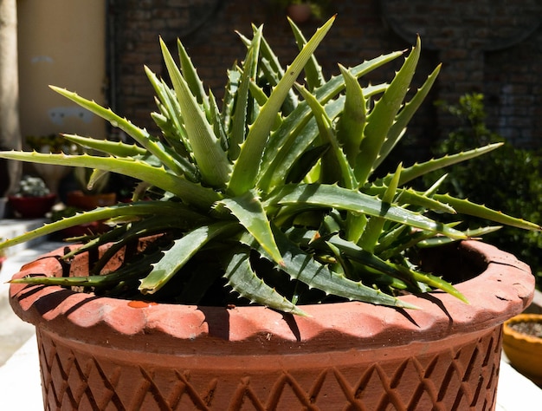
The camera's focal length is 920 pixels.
Q1. the potted plant seen at (50, 169) or the terracotta pot seen at (524, 348) nearer to camera
[1] the potted plant [2] the terracotta pot
A1. 2

Q2. Report the point-to-point distance between the terracotta pot seen at (524, 348) and the potted plant seen at (50, 169).
[1] 5.73 metres [2] 1.80 metres [3] 3.21 metres
A2. 2

